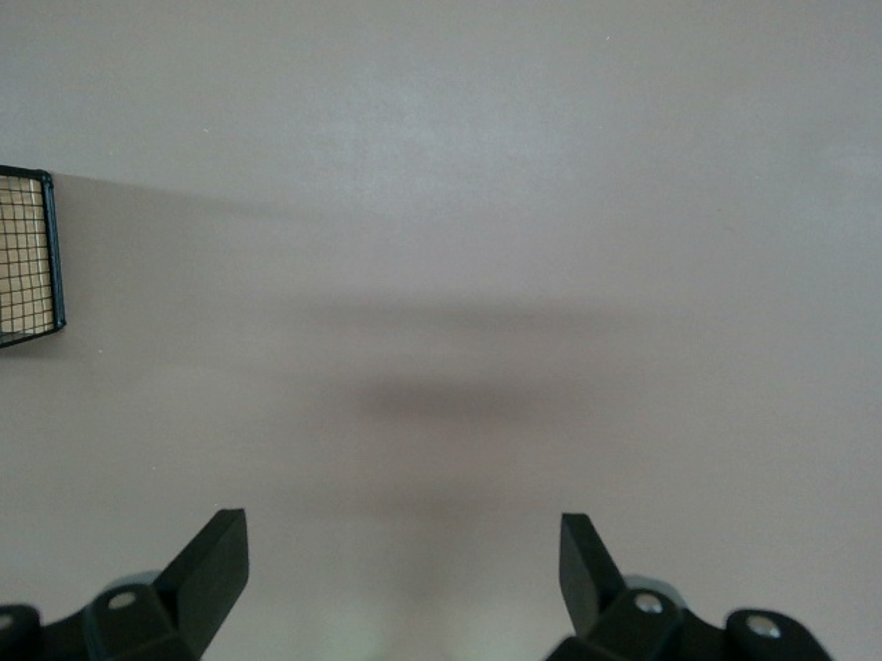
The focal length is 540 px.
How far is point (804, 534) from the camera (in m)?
0.610
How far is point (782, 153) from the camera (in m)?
0.520
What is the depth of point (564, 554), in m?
0.141
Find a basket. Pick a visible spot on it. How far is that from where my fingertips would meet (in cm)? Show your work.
Where the fingertips would meet: at (409, 526), depth ≈ 16.4 cm
Basket: at (26, 258), depth ≈ 50.6 cm
Forward = object depth − fingertip depth = 50.6 − 16.4 = 34.2 cm
Right of the fingertips ≈ -39.0 cm
Down from the fingertips ≈ -13.1 cm
Distance = √(forward² + right² + down²) = √(34.2² + (-39.0)² + (-13.1)²) = 53.5 cm
